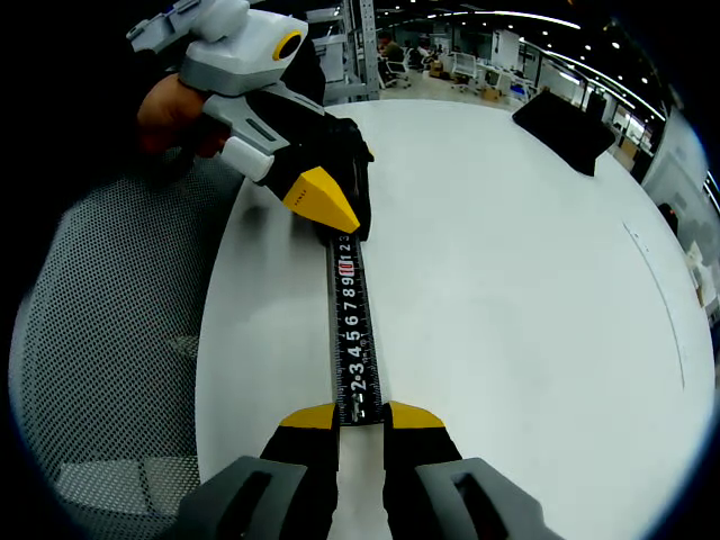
Of the two, the blade near (352, 336) and the surface at (475, 259), which one is farther back?
A) the surface at (475, 259)
B) the blade near (352, 336)
=> A)
Determine whether the surface at (198, 189) or the surface at (381, 339) is closer to the camera.
A) the surface at (381, 339)
B) the surface at (198, 189)
=> A)
Ranking the surface at (494, 431) and the surface at (194, 414) by distance from the camera, which comes out farther?
A) the surface at (494, 431)
B) the surface at (194, 414)
=> B)
Looking at this photo, what's the depth of the surface at (215, 119)?
A) 18 cm
B) 11 cm
=> B)
More than 8 cm between the camera and the surface at (298, 176)?
A) Yes
B) No
=> A)
